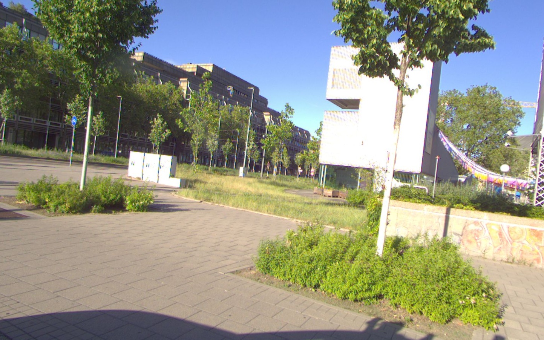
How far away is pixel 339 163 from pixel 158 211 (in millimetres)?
27242

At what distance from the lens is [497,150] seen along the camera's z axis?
63678 millimetres

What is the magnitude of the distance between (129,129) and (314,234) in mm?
77671

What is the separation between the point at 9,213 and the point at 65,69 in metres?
57.6

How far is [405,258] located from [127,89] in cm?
738

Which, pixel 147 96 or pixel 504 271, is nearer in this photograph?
pixel 504 271

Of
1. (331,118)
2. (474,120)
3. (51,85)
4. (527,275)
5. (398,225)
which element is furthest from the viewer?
(474,120)

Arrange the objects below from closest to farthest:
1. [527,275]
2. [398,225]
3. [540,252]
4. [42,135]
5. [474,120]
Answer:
[527,275] → [540,252] → [398,225] → [474,120] → [42,135]

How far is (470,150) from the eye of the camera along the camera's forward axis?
65521 mm

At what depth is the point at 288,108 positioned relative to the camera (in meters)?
38.2

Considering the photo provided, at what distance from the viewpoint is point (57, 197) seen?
306 inches

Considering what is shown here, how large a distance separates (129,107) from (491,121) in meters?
65.7

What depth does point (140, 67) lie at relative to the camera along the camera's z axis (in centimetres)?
949

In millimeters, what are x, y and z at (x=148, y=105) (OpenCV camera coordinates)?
(-24370, -12241, 74760)

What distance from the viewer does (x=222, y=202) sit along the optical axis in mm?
11902

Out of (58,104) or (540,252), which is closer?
(540,252)

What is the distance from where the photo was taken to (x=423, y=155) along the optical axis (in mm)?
31317

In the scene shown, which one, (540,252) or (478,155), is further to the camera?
(478,155)

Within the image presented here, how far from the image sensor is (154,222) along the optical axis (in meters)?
7.62

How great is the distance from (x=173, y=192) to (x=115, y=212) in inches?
256

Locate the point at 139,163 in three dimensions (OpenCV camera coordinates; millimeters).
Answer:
(-7095, -350, 20204)

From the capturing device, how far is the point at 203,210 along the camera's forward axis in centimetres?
1006

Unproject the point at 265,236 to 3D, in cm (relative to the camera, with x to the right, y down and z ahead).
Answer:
(-13, 128, 746)
